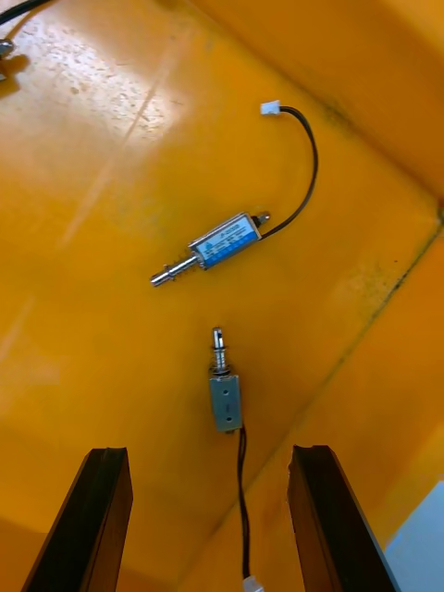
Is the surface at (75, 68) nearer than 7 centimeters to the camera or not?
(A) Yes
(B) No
B
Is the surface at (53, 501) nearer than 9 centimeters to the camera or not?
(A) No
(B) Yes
A
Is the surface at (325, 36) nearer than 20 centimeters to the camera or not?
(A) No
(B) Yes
B
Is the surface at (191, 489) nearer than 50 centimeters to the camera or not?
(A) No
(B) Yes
B
